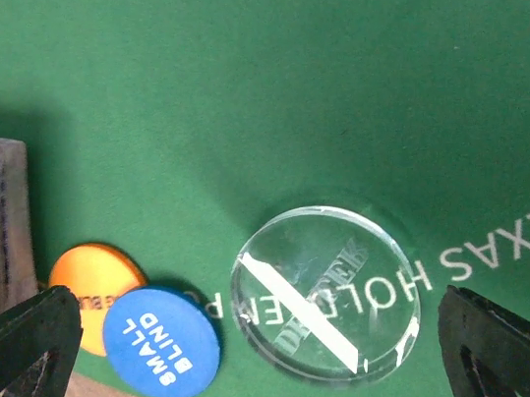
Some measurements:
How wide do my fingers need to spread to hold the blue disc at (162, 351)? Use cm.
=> I'd say 4.8 centimeters.
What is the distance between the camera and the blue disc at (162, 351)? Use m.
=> I'd estimate 0.148 meters.
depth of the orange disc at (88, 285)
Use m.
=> 0.157 meters from the camera.
